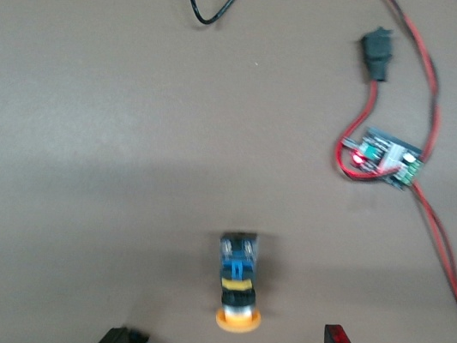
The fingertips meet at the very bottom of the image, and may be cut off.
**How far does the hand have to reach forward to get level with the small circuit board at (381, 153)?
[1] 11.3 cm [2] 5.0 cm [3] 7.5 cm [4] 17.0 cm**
1

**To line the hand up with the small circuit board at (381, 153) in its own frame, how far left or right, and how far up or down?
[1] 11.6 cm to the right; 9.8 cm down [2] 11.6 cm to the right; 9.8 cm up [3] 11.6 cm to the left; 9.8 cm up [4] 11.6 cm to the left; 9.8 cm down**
2

